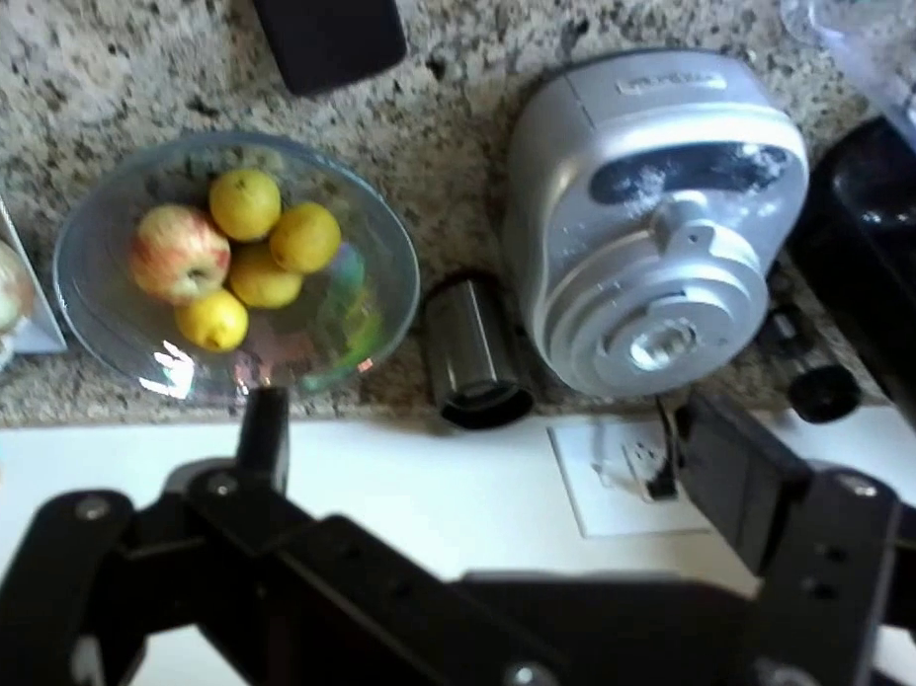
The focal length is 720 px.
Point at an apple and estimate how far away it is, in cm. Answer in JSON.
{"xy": [180, 253], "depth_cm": 60.0}
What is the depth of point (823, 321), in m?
0.726
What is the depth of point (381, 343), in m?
0.635
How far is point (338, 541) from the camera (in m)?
0.094
